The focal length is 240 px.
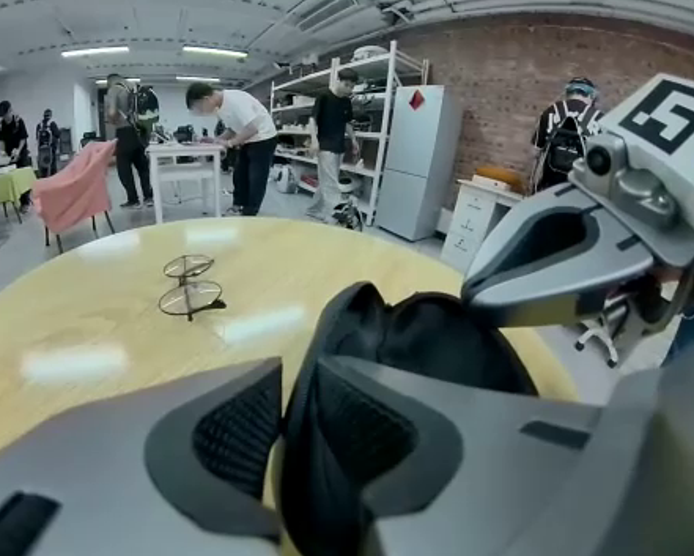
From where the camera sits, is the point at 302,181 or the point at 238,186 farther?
the point at 302,181

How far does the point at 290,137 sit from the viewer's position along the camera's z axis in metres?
4.019

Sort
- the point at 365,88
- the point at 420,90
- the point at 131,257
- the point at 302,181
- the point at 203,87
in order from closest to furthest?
the point at 131,257 < the point at 203,87 < the point at 420,90 < the point at 365,88 < the point at 302,181

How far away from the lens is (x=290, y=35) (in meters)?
2.856

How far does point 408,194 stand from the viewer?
7.417 ft

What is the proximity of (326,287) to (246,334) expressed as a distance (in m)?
0.111

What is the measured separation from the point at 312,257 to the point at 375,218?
7.977 feet

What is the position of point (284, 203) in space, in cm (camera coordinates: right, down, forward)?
(-84.3, -100.7, 302.9)

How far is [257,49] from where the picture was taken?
338.0cm

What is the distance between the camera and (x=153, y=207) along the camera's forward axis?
2189 mm

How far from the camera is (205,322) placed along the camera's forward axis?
0.597ft

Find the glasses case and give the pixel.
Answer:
(428, 336)

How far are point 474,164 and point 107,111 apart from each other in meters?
3.972

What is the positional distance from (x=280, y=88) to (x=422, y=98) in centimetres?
306.8

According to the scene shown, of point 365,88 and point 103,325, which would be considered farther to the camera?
point 365,88

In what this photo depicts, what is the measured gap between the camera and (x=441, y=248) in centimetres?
245.3

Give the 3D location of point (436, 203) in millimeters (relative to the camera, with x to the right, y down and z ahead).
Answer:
(976, -762, 2439)

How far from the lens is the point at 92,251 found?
0.209 metres
